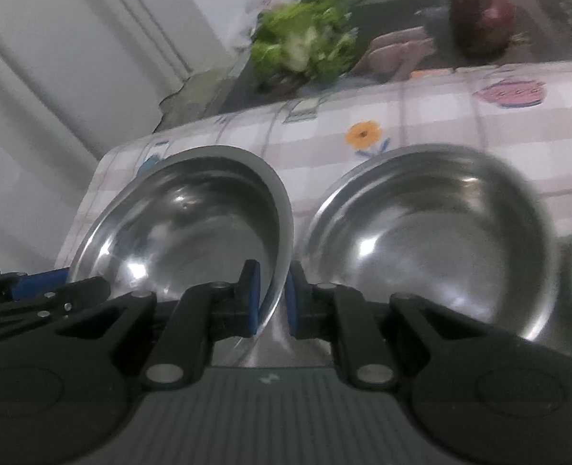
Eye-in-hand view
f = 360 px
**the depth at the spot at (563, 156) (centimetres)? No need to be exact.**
22 centimetres

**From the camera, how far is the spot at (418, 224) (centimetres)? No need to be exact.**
25 centimetres

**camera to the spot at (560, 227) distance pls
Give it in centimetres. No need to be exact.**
20 centimetres

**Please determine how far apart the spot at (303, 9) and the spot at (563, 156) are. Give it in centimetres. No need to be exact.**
40 centimetres

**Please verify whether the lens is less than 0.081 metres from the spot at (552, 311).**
Nope

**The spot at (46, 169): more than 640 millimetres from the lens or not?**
Yep

